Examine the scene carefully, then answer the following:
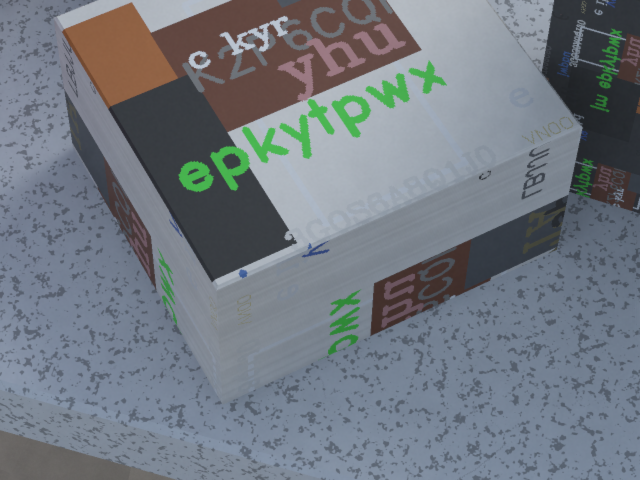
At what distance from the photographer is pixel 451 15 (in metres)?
0.558

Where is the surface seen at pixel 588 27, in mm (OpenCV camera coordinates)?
(71, -56, 538)

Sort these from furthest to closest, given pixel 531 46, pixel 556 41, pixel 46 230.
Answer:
1. pixel 531 46
2. pixel 46 230
3. pixel 556 41

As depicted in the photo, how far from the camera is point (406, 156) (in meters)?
0.532

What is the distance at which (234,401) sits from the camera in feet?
1.843

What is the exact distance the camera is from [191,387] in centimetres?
56.4

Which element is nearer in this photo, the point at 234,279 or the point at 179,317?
the point at 234,279

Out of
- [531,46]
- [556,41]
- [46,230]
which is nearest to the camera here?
[556,41]

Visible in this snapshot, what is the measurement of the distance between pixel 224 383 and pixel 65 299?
59mm

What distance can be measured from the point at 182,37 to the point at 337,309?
0.085m

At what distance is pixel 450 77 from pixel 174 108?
7.5cm

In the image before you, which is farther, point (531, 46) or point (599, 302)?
point (531, 46)

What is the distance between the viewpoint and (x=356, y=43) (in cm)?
55.2

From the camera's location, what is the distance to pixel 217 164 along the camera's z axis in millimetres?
529

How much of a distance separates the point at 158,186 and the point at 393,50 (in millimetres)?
77

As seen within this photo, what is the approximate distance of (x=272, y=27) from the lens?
0.555 meters

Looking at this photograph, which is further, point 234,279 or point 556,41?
point 556,41

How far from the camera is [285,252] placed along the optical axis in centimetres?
51.5

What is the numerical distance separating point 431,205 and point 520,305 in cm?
6.3

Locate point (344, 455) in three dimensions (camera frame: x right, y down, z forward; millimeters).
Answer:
(7, 59, 553)

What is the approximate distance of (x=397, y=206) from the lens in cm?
52.3

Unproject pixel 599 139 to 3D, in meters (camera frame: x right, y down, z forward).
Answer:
(0.079, -0.029, 0.575)

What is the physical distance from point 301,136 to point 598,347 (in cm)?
10.8
